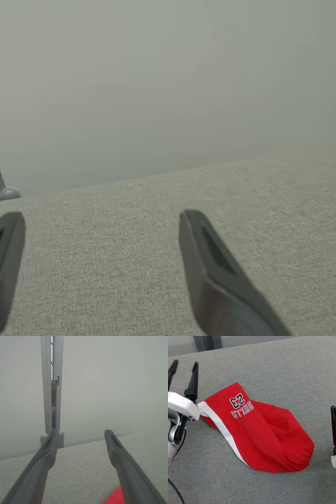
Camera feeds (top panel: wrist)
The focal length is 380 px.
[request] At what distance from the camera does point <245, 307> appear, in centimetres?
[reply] 7.6 centimetres.
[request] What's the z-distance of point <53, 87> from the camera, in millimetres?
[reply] 609 millimetres.
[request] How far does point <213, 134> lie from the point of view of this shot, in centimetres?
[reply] 68.5 centimetres.
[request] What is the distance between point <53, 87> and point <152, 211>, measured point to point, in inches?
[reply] 14.3 inches.
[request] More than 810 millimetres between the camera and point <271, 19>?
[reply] Nope.
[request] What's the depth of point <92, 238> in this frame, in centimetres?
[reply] 30.5 centimetres.
